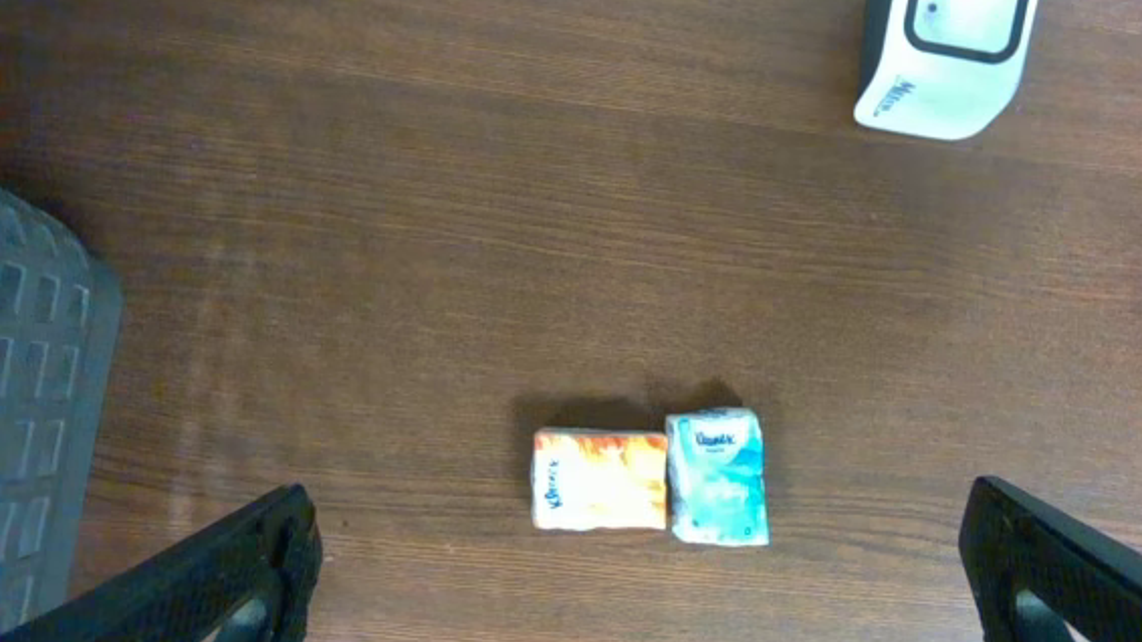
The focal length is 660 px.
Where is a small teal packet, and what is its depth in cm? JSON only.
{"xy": [717, 443], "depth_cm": 36.9}
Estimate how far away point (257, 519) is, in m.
0.083
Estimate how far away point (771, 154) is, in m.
0.444
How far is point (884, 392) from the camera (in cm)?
41.8
